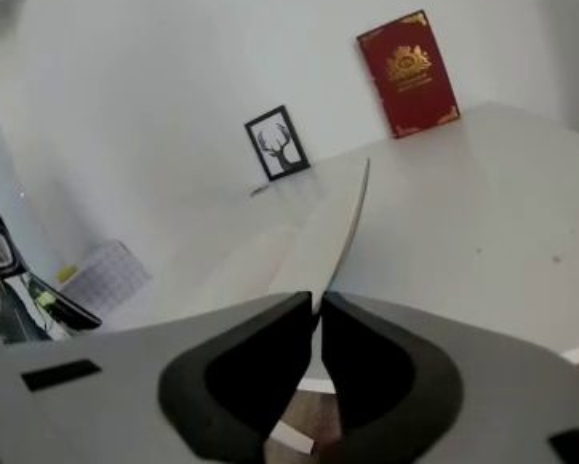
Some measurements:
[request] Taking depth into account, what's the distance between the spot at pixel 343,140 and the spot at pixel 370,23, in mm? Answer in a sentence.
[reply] The segment joining the spot at pixel 343,140 and the spot at pixel 370,23 has a length of 320 mm.
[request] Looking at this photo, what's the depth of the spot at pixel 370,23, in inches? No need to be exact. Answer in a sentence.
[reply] The distance from the camera to the spot at pixel 370,23 is 17 in.
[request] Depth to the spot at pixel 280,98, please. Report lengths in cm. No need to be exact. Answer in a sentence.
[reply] The distance between the lens and the spot at pixel 280,98 is 62 cm.
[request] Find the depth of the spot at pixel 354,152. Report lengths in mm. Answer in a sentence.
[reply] From the lens, the spot at pixel 354,152 is about 600 mm away.
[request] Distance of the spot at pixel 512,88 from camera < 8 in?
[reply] No.
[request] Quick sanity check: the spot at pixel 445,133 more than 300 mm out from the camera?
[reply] Yes.
